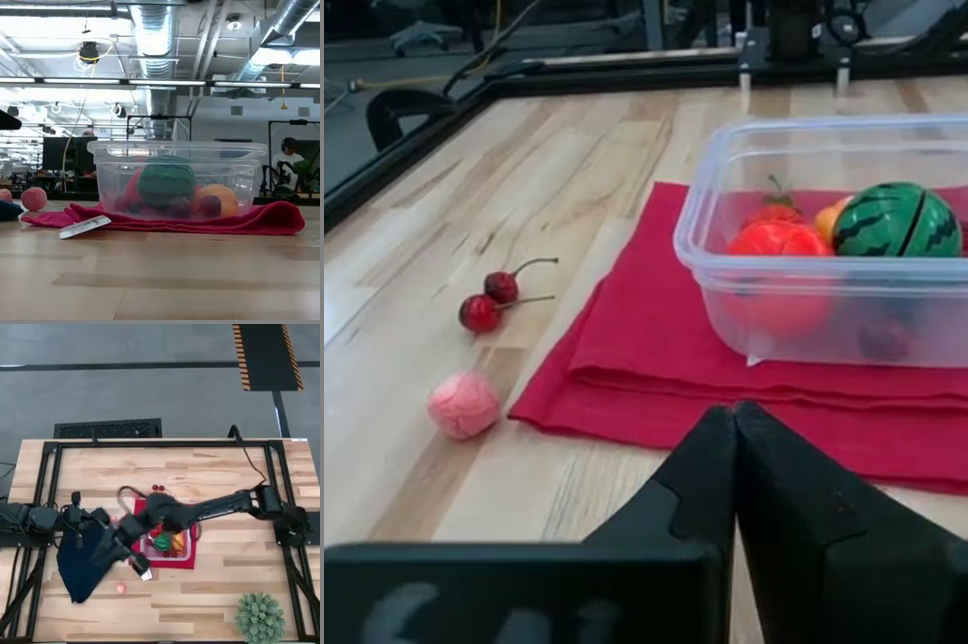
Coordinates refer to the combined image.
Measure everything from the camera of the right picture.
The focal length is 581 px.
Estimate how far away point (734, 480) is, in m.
0.077
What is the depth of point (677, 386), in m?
0.278
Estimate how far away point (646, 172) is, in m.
0.497
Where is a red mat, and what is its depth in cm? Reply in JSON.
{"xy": [632, 365], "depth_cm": 28.3}
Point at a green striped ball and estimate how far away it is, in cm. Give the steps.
Pixel: (897, 219)
Opposite edges: (836, 219), (958, 219)
Size in the image = 958 − 836 = 122 px
Physical size ≈ 5.6 cm
Depth = focal length × physical size ÷ size in the image = 581 × 5.6 ÷ 122 = 26.7 cm
